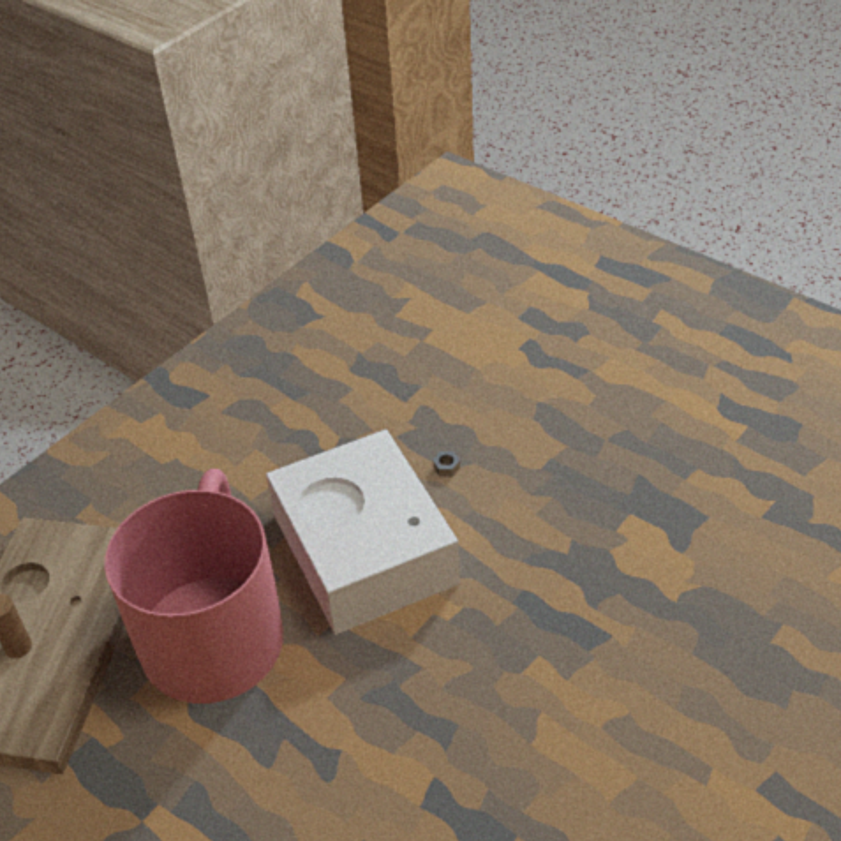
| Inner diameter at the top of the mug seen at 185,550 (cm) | 7.1 centimeters |
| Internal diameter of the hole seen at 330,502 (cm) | 3.4 centimeters |
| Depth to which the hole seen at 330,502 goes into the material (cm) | 0.5 centimeters |
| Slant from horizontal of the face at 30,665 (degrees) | 1 degree |
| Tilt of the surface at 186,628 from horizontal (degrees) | 90 degrees |
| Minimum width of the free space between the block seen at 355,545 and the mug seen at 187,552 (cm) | 2.0 centimeters |
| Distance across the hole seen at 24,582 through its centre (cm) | 2.5 centimeters |
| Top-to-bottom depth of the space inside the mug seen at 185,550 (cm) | 6.5 centimeters |
